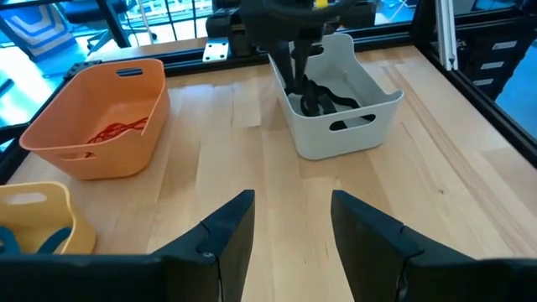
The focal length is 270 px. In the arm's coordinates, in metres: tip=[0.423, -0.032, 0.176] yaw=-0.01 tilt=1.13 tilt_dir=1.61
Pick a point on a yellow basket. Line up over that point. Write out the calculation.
Yellow basket: at (38, 210)
Where the gripper would land: below the image
Offset right in the image ≈ -0.288 m
Offset up in the image ≈ 0.105 m
Image right, in the arm's axes = (cos(yaw), sin(yaw)) = (cos(-0.01), sin(-0.01)) = (1.000, -0.010)
Image up, in the arm's axes = (-sin(yaw), cos(yaw)) = (0.010, 1.000)
Move = offset right * image right + offset up * image up = -0.288 * (1.000, -0.010) + 0.105 * (0.010, 1.000) = (-0.287, 0.108) m
Target = tip + move = (0.423, -0.032) + (-0.287, 0.108) = (0.136, 0.076) m
Length of the move = sqrt((-0.287)^2 + 0.108^2) = 0.307 m
Lined up before moving (within 0.02 m)? 0.307 >= 0.02, so no
